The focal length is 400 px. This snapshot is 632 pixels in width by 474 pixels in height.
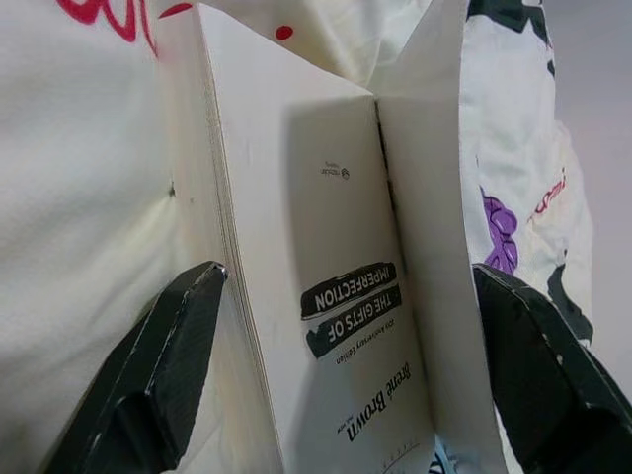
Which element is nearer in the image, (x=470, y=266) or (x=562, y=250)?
(x=470, y=266)

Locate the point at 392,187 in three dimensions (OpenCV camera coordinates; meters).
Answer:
(0.026, -0.018, 0.144)

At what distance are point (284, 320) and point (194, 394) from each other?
0.03 m

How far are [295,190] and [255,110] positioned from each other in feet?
0.08

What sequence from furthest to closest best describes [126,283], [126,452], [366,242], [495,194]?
[495,194], [366,242], [126,283], [126,452]

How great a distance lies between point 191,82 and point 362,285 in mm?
78

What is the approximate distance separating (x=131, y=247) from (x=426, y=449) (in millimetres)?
118

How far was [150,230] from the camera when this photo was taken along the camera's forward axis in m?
0.10

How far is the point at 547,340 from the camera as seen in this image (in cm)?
7.4

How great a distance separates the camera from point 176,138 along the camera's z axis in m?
0.10

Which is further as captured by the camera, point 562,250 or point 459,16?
point 562,250

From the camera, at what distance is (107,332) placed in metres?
0.09

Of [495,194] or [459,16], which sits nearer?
[459,16]

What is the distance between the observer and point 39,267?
78 mm

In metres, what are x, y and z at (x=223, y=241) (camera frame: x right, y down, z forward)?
(-0.025, 0.001, 0.105)

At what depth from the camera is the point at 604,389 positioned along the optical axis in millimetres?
66

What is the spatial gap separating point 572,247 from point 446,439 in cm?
53.3

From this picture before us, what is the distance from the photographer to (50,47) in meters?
0.08

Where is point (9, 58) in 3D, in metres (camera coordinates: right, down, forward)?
(-0.054, -0.031, 0.070)

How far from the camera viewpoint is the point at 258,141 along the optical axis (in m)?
0.11

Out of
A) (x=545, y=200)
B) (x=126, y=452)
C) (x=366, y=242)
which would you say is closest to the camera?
(x=126, y=452)

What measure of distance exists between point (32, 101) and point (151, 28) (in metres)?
0.04

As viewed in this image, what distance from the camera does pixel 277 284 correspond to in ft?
0.36
